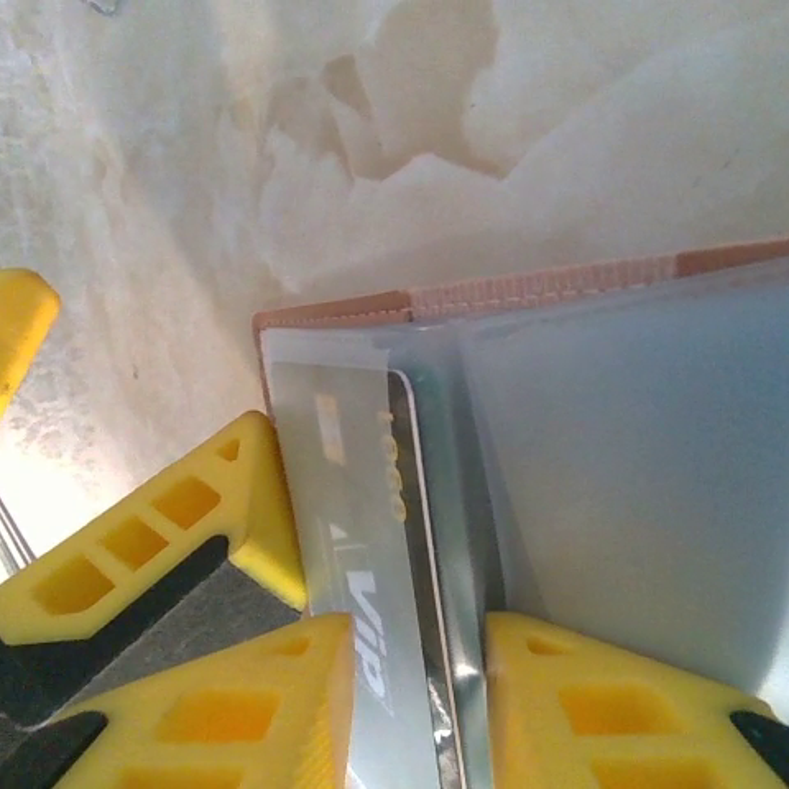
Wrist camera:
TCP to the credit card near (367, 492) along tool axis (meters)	0.013
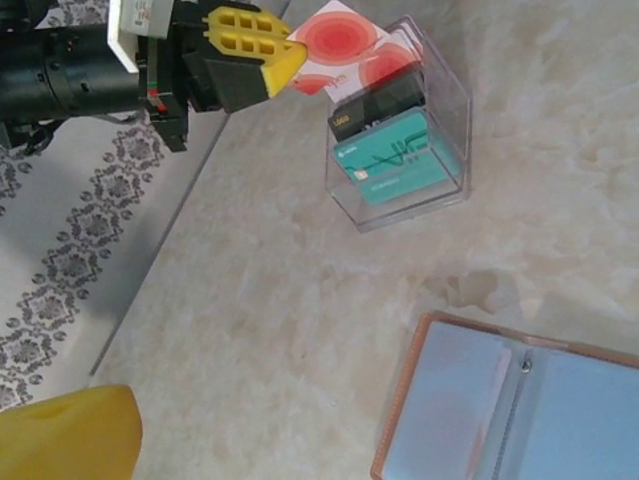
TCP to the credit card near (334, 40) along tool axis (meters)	0.296
